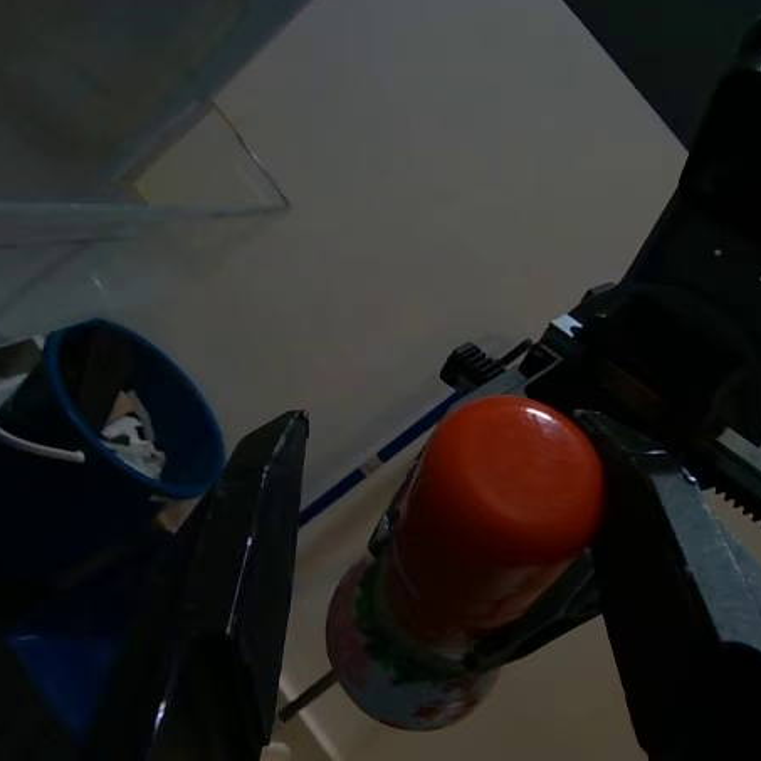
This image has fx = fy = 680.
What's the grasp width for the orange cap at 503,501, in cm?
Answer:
2.3cm
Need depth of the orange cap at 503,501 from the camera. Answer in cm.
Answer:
8.6cm
